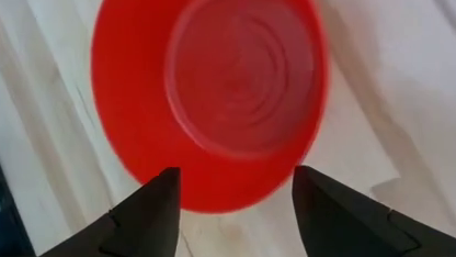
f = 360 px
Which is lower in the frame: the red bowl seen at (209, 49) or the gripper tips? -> the gripper tips
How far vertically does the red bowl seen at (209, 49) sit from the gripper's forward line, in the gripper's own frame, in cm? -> up: 2.7 cm
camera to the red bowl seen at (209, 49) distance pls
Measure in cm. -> about 19.1 cm
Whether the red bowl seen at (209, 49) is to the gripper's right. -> no
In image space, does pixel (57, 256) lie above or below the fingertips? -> below
